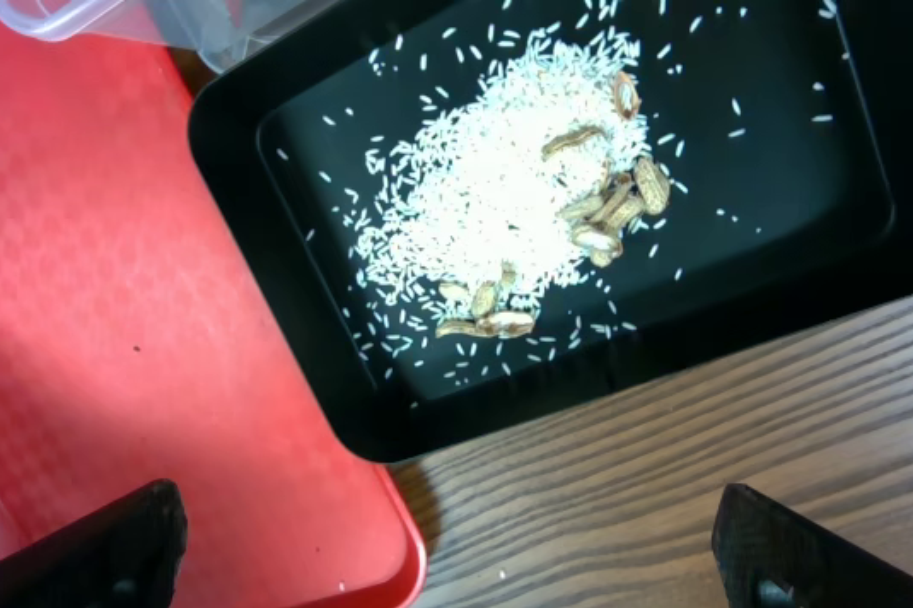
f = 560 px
how far do I still have to push forward to be even with the black tray near [860, 190]
(in cm)
=> 15.6
how far do I still have to push forward to be even with the red serving tray near [99, 356]
(in cm)
=> 21.1
Would lining up on the red serving tray near [99, 356] mean heading right?
=> No.
